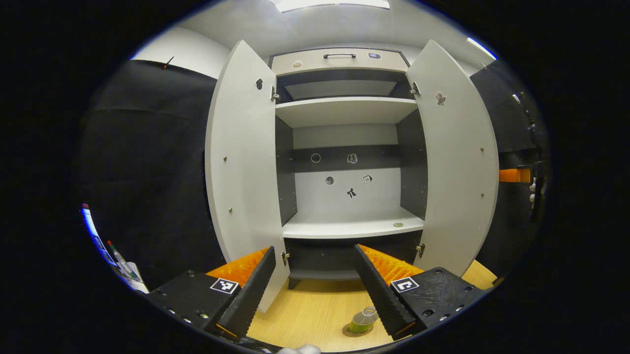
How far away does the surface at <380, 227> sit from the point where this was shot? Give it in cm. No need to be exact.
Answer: 47 cm
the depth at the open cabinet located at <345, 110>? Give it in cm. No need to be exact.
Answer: 49 cm
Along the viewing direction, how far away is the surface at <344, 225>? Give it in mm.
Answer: 522 mm
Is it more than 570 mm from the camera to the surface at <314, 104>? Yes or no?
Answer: no
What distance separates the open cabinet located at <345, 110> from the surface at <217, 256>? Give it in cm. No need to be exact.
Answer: 120 cm
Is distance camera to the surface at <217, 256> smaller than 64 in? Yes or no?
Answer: yes
